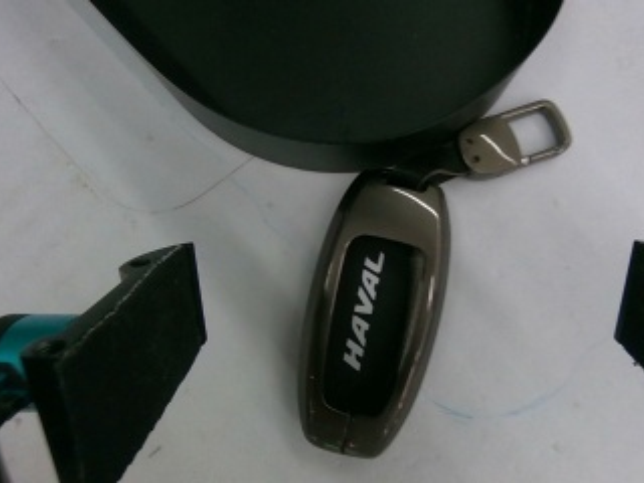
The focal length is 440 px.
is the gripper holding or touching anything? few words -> No, the jaws are open and empty
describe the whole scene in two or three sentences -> A car key in a bronze-grey case marked HAVAL, with a strap and metal clip, lies on a white surface with a few stray marks. A dark, round-edged tray or container is next to it at the top of the view. Black gripper fingers show at the left and right edges, with a teal part on the left one.
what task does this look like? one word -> Grasping
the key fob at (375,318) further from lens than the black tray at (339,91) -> No.
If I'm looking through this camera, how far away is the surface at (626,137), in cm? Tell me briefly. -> Roughly 15.6 cm from the viewpoint.
